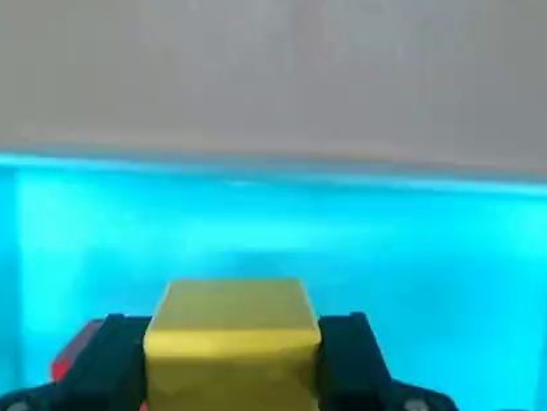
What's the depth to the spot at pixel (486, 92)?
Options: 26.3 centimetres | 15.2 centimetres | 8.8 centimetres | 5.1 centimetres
26.3 centimetres
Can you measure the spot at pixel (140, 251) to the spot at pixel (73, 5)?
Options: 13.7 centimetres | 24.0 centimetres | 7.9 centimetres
13.7 centimetres
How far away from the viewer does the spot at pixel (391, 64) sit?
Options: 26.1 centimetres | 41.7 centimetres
26.1 centimetres
